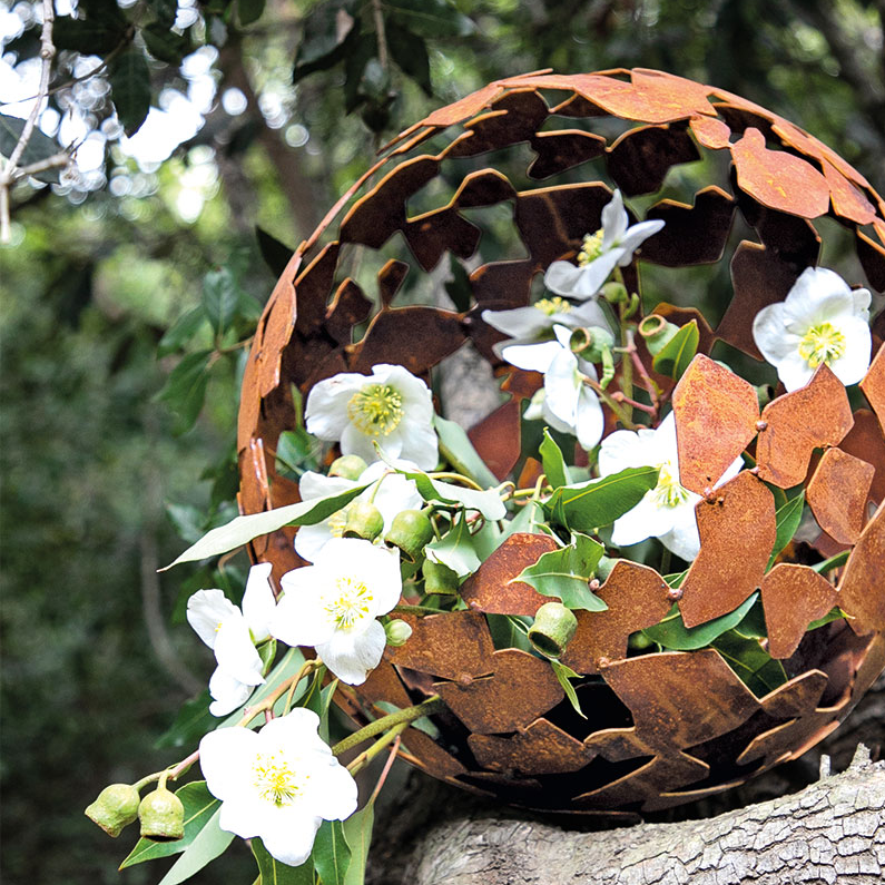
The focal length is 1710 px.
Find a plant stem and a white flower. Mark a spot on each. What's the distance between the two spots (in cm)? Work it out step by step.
Plant stem: at (384, 725), depth ≈ 81.2 cm
White flower: at (277, 783), depth ≈ 73.4 cm
Difference across the image ≈ 4.4 cm
Depth difference = 81.2 - 73.4 = 7.8 cm
Total distance = √(difference across the image² + depth difference²) = √(4.4² + 7.8²) = 9.0 cm
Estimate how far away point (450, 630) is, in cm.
77.0
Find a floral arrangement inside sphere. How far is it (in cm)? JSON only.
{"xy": [432, 561], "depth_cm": 77.0}
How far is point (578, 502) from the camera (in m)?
0.786
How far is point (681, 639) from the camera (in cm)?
78.9
